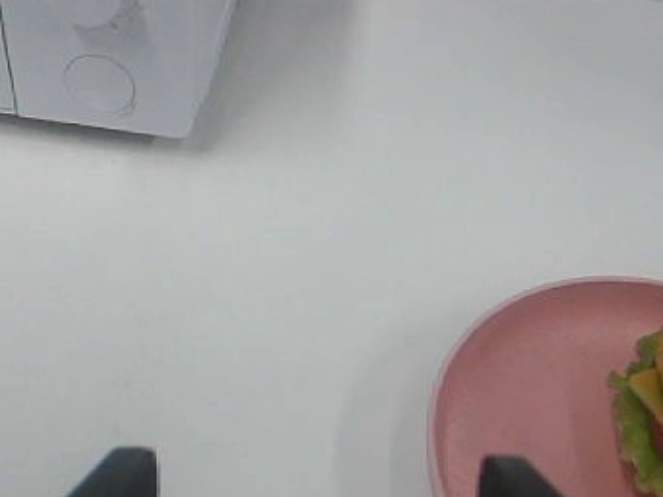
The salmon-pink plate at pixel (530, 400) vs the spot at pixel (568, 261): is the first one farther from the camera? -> Nope.
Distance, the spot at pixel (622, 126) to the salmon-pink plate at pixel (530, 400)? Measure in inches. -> 8.6
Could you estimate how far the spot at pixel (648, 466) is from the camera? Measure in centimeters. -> 37.7
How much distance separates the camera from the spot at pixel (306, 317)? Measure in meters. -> 0.454
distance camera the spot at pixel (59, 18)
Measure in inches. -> 17.8
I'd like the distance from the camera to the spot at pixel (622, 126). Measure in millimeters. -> 568
